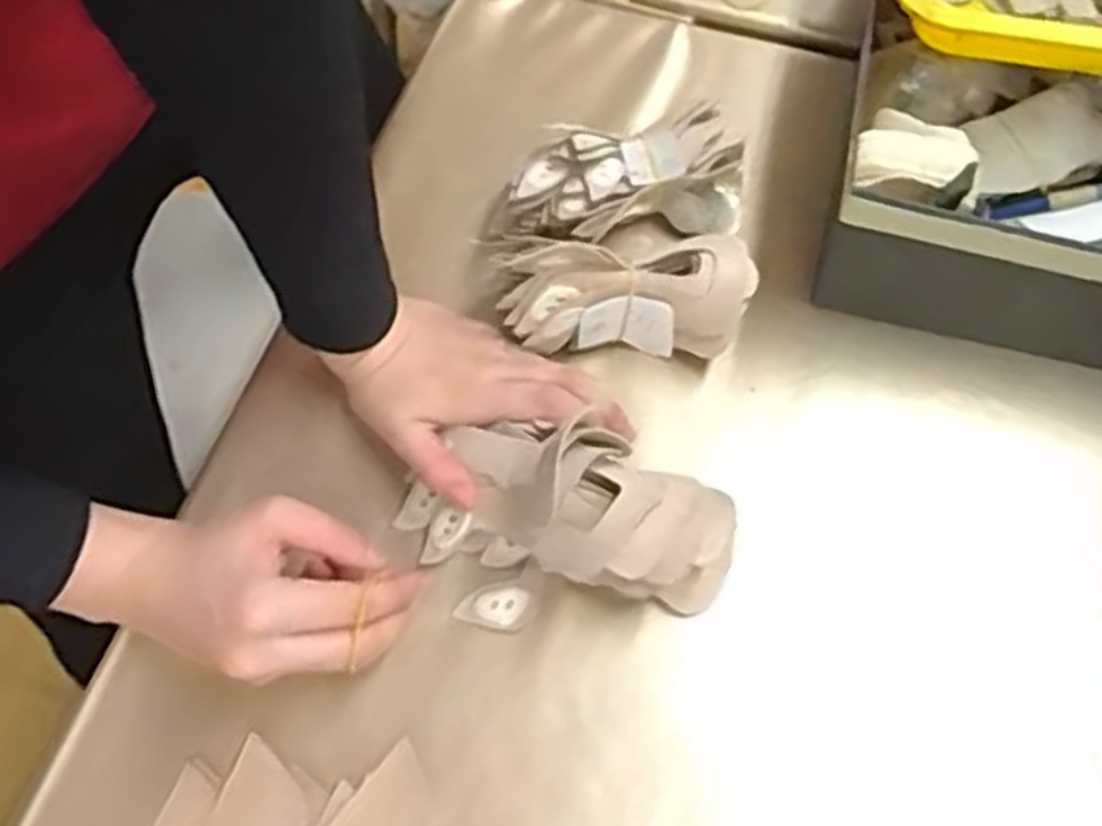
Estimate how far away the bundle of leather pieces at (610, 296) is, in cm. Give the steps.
Edge pixels: (499, 298), (752, 296)
Actual size ≈ 13.7 cm
Size in pixels = √((752 - 499)² + (298 - 296)²) = 253 px
Focal length ≈ 1000 px
Depth = focal length × actual size / size in pixels = 1000 × 13.7 / 253 = 54.2 cm
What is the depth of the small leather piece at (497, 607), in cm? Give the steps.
Edge pixels: (454, 609), (530, 609)
Actual size ≈ 3.7 cm
Size in pixels = 530 - 454 = 76 px
Depth = focal length × actual size / size in pixels = 1000 × 3.7 / 76 = 48.7 cm
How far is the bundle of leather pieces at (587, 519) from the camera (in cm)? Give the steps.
Edge pixels: (410, 488), (733, 553)
Actual size ≈ 15.6 cm
Size in pixels = √((733 - 410)² + (553 - 488)²) = 329 px
Depth = focal length × actual size / size in pixels = 1000 × 15.6 / 329 = 47.4 cm
